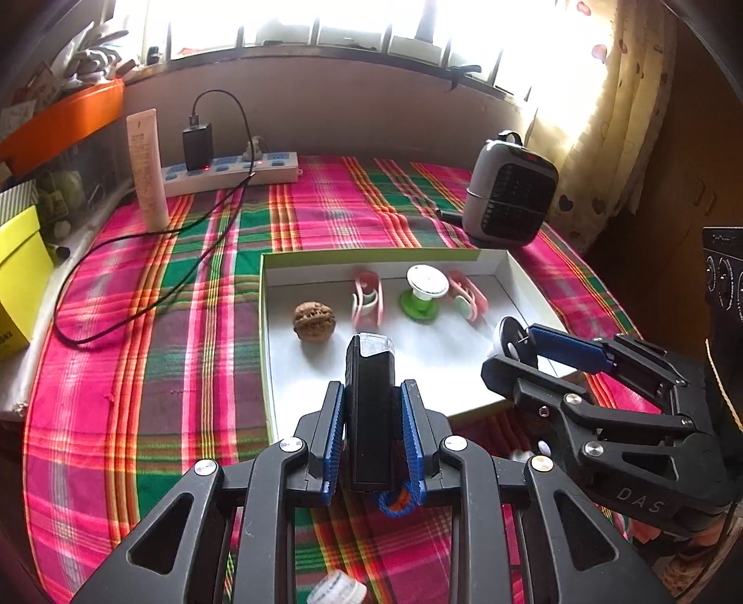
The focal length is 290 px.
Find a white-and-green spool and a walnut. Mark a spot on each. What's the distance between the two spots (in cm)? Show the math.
White-and-green spool: pixel (425, 293), depth ≈ 21.2 cm
Walnut: pixel (315, 322), depth ≈ 18.9 cm
Difference in the image plane ≈ 8.1 cm
Depth difference = 21.2 - 18.9 = 2.3 cm
Total distance = √(difference in the image plane² + depth difference²) = √(8.1² + 2.3²) = 8.4 cm
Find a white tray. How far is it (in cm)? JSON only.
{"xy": [525, 284], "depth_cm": 25.4}
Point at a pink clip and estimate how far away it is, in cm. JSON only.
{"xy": [367, 302], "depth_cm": 22.4}
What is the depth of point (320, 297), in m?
0.233
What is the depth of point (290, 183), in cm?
37.0
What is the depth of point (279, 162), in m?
0.355
